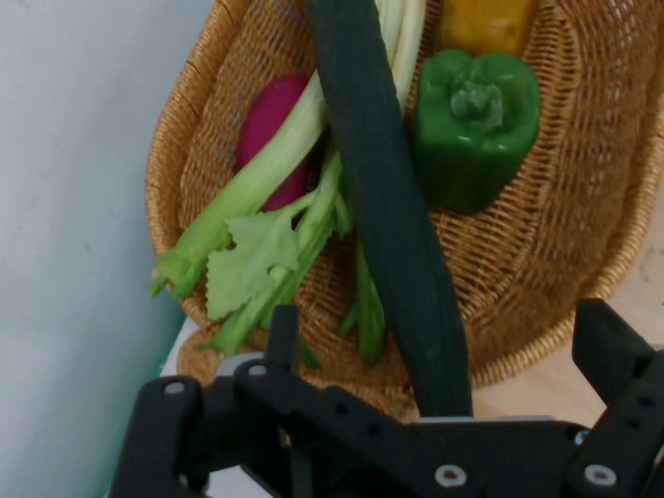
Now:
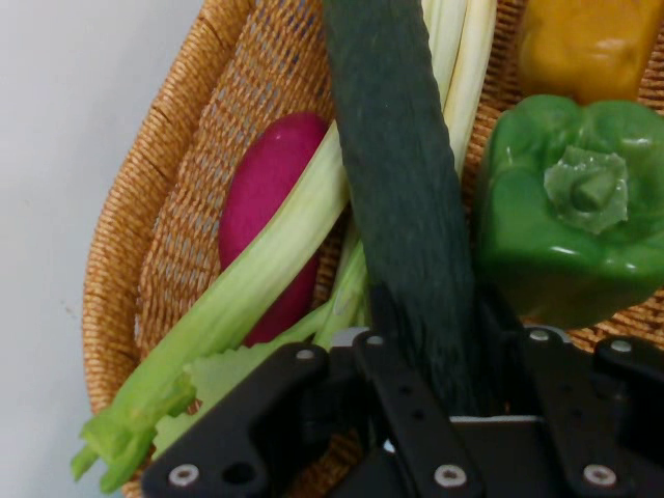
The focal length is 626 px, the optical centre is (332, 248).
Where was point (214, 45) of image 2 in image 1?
[228, 21]
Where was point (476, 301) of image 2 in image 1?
[410, 170]
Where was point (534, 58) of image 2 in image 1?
[450, 33]
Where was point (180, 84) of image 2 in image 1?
[205, 47]
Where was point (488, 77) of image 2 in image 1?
[421, 51]
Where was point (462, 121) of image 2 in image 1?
[404, 76]
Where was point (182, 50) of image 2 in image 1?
[206, 23]
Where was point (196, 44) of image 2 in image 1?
[216, 19]
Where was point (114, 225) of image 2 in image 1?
[164, 142]
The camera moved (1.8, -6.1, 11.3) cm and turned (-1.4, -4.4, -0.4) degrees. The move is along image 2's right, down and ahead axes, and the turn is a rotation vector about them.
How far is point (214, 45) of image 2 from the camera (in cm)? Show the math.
In image 1: (228, 21)
Lens distortion: small
Corrected for the turn = (228, 21) rotated by (1.4, 4.4, 0.4) degrees = (278, 5)
Shift in x = 278 − 214 = 64 px
Pixels from centre = 278 − 332 = -54 px
Depth = (focal length × move right − pixels from centre × move ahead) ÷ shift = (626 × 1.8 − (-54) × 11.3) ÷ 64 = (1126.8 − (-610.2)) ÷ 64 = 1737 ÷ 64 = 27.1 cm
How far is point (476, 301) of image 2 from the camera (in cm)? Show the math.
In image 1: (410, 170)
Lens distortion: small
Corrected for the turn = (410, 170) rotated by (1.4, 4.4, 0.4) degrees = (460, 154)
Shift in y = 154 − 301 = -147 px
Pixels from centre = 154 − 248 = -94 px
Depth = (focal length × move down − pixels from centre × move ahead) ÷ shift = (626 × (-6.1) − (-94) × 11.3) ÷ (-147) = (-3818.6 − (-1062.2)) ÷ (-147) = -2756.4 ÷ (-147) = 18.8 cm
